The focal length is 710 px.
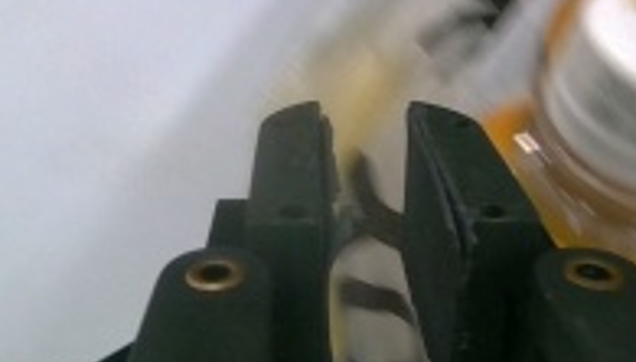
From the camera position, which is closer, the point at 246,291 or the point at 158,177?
the point at 246,291

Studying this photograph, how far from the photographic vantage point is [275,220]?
79mm

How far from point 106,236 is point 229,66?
0.103 metres

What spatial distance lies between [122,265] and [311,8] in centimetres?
16.9

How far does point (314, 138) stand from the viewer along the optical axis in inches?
3.76

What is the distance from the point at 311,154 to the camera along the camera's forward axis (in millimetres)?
92

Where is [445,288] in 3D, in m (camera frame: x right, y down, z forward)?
(0.014, 0.012, 0.081)

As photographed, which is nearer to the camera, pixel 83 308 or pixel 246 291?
pixel 246 291

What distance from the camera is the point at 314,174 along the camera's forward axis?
87 mm

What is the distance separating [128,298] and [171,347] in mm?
202

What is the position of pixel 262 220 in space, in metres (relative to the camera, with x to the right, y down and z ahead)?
(-0.006, 0.004, 0.079)

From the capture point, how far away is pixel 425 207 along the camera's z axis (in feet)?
0.292

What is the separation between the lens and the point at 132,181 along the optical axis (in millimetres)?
284

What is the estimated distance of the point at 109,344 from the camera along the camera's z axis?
243 millimetres

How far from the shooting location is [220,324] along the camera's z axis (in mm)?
65

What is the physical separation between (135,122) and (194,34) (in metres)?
0.062

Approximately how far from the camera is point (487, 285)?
3.01 inches

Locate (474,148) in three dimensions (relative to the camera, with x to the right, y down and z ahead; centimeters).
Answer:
(2.0, -0.4, 9.2)
